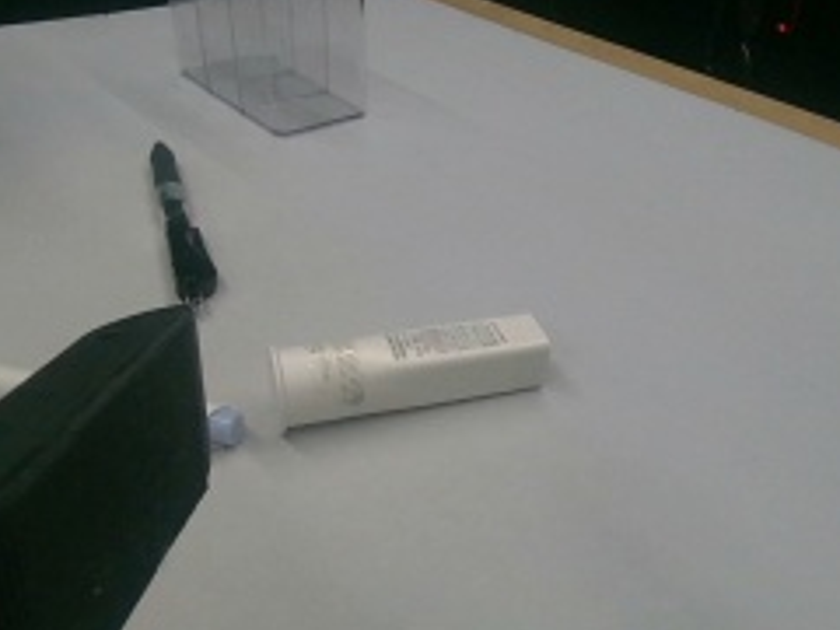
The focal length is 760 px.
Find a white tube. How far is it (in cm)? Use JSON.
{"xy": [456, 362], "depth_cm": 23.8}
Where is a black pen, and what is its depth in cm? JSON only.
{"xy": [194, 264], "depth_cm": 29.1}
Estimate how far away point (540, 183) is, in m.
0.386
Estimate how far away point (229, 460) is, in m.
0.224
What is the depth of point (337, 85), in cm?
42.6
